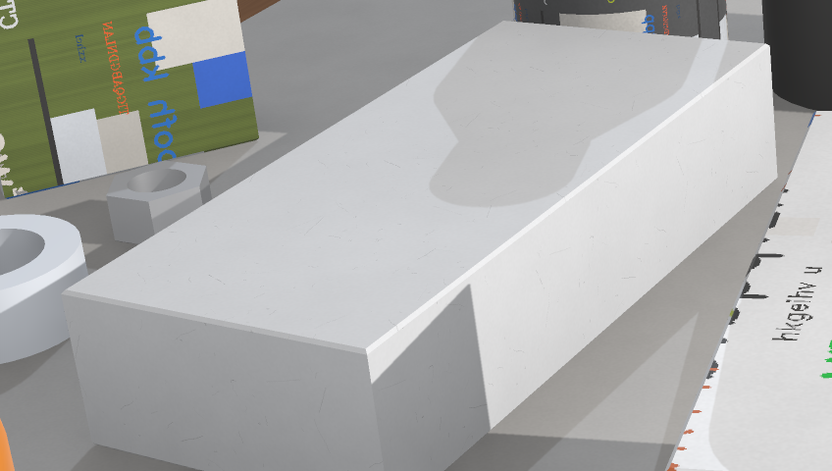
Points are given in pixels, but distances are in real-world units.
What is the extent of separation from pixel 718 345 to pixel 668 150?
194 millimetres

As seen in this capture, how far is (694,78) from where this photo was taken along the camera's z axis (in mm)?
526

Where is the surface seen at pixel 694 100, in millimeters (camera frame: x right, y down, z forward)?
(68, -33, 513)

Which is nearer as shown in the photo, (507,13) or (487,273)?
(487,273)

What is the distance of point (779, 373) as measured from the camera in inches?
11.97

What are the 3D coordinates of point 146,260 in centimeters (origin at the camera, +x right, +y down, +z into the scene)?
(-5.9, 0.5, 46.3)

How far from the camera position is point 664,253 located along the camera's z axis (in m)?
0.509

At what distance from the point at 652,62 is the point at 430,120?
2.45 inches

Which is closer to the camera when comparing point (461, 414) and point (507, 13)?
point (461, 414)

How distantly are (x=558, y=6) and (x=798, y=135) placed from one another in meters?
0.076

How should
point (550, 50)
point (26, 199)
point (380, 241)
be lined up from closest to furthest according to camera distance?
point (380, 241) < point (550, 50) < point (26, 199)

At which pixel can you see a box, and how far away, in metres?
[424, 254], 0.448 metres

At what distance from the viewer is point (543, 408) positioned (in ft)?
1.508

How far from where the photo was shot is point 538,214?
1.509 feet

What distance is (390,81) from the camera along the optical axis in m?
0.668

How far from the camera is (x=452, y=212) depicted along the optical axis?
46.7 centimetres

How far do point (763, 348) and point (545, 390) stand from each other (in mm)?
159

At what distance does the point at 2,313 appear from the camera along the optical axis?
509 mm
